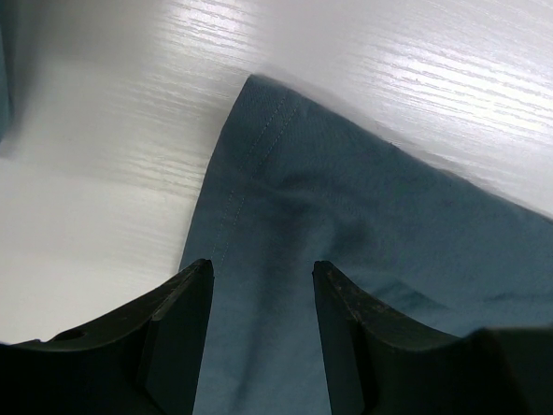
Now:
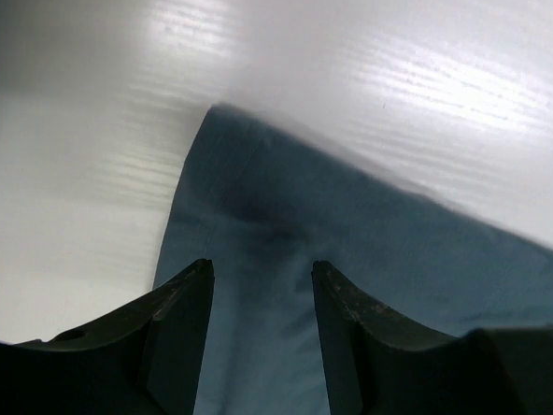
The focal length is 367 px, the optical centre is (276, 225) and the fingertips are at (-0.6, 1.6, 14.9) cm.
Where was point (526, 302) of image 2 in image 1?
[551, 284]
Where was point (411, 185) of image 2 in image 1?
[440, 161]
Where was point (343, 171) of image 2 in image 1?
[374, 144]
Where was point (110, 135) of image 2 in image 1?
[147, 109]
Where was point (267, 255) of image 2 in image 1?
[296, 228]
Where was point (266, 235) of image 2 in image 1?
[295, 207]
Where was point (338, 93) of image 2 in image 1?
[372, 64]
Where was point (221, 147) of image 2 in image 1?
[258, 116]
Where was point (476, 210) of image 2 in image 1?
[504, 188]
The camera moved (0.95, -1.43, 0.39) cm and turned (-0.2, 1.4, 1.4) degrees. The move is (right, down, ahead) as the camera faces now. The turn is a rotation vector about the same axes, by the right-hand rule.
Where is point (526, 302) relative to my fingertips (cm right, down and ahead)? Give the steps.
Match in image 1: (551, 284)
Lens distortion: small
With the camera's turn undone = (551, 284) rotated by (0.2, -1.4, -1.4) degrees = (538, 275)
Parallax in y = 275 - 302 = -27 px
Pixels from centre = 275 - 225 = 50 px
Depth = (focal length * move down - pixels from centre * move ahead) / parallax = (367 * (-1.43) - 50 * 0.39) / (-27) = (-524.81 - 19.5) / (-27) = -544.31 / (-27) = 20.2 cm
Right of the camera ~ 14.0 cm
Down from the camera ~ 4.3 cm
Offset = (right, down, depth) - fingertips = (14.0, 4.3, 20.2) - (-0.6, 1.6, 14.9) = (14.6, 2.7, 5.3) cm
Is that point where the fingertips would close? no
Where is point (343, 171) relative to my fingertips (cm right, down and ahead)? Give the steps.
Match in image 1: (374, 144)
Lens distortion: small
With the camera's turn undone = (374, 144) rotated by (0.2, -1.4, -1.4) degrees = (363, 141)
Parallax in y = 141 - 171 = -30 px
Pixels from centre = 141 - 225 = -84 px
Depth = (focal length * move down - pixels from centre * move ahead) / parallax = (367 * (-1.43) - (-84) * 0.39) / (-30) = (-524.81 - (-32.76)) / (-30) = -492.05 / (-30) = 16.4 cm
Right of the camera = (x - centre x) * depth / focal length = (343 - 276) * 16.4 / 367 = 3.0 cm
Down from the camera = (y - centre y) * depth / focal length = (171 - 225) * 16.4 / 367 = -2.4 cm
Offset = (right, down, depth) - fingertips = (3.0, -2.4, 16.4) - (-0.6, 1.6, 14.9) = (3.6, -4.0, 1.5) cm
Is that point where the fingertips would close? no
